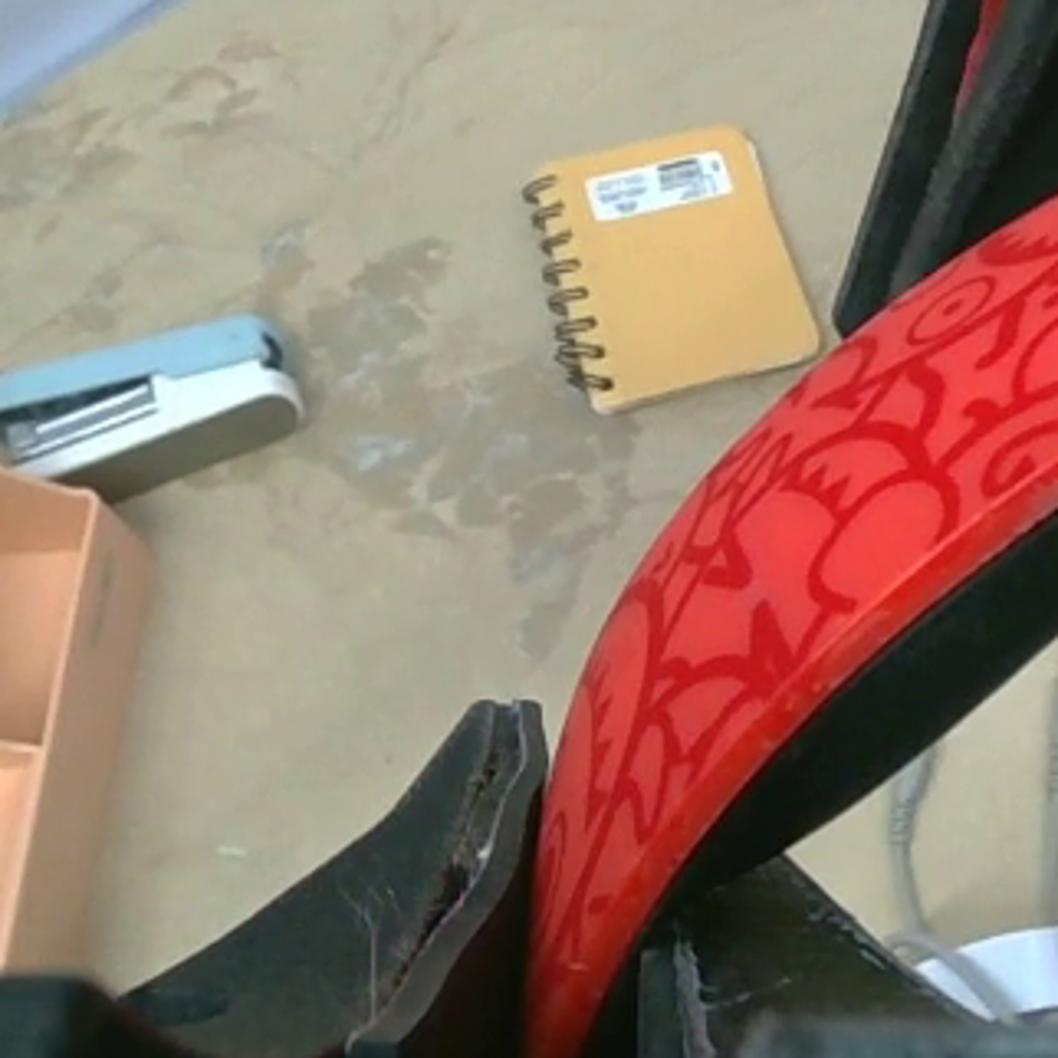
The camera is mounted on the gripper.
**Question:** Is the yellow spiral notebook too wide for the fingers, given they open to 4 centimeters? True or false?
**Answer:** true

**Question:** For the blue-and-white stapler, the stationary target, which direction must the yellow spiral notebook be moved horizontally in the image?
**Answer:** left

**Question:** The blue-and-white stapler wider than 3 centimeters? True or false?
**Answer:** true

